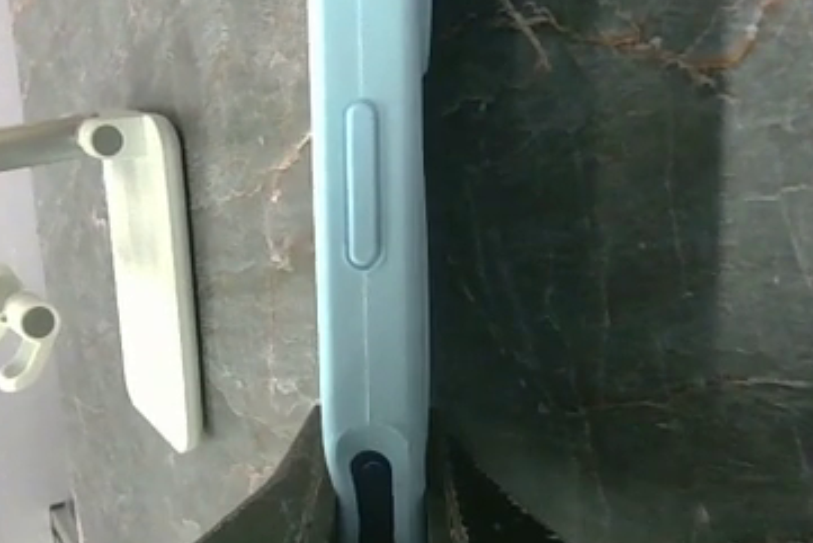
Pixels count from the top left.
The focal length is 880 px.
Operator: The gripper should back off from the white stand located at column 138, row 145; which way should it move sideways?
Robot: Right
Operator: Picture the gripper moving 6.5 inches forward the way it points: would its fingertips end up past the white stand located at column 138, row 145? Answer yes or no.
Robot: Yes
